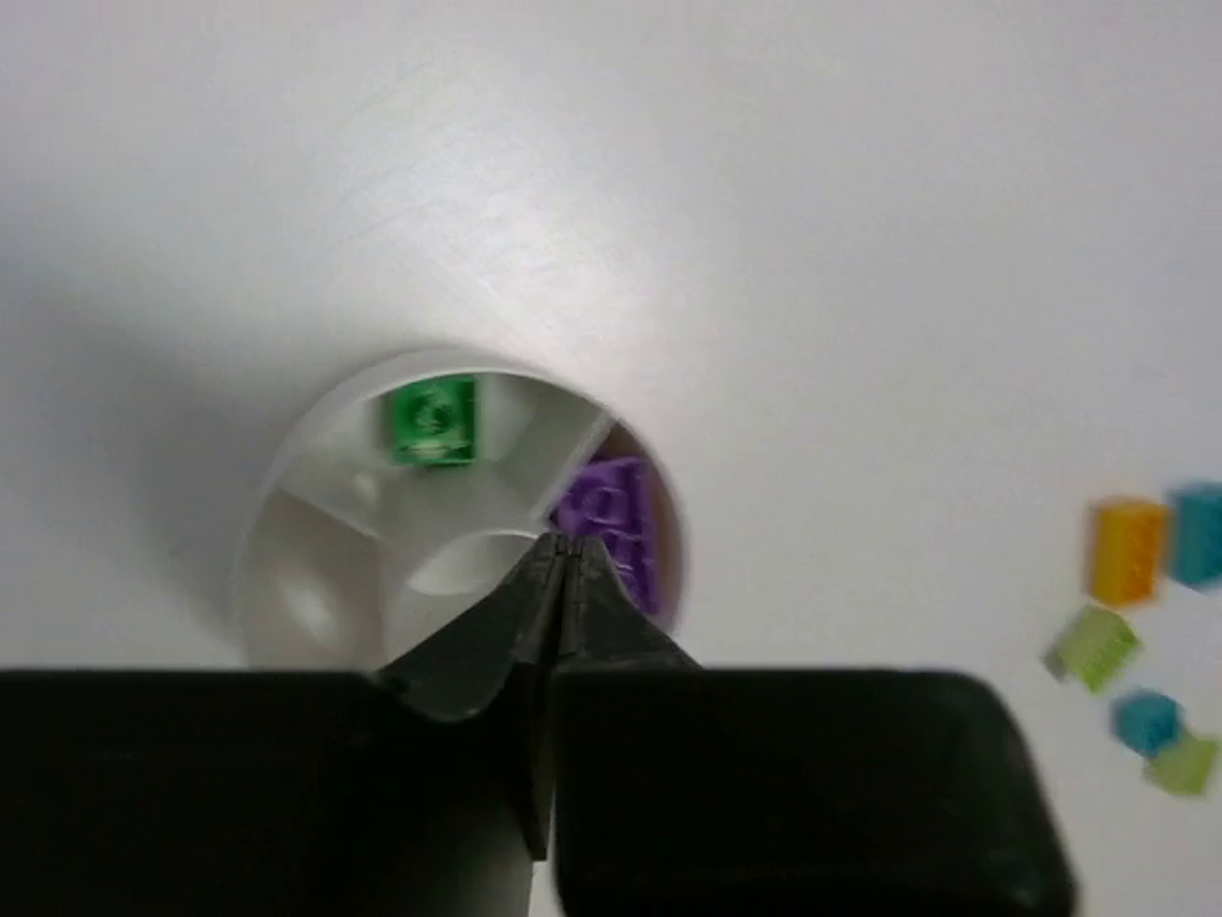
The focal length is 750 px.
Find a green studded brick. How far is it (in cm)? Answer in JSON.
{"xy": [430, 415], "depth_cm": 26.2}
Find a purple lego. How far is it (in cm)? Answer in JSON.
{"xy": [604, 501], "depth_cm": 26.4}
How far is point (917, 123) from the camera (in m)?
0.36
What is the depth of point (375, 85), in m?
0.28
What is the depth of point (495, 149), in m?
0.30
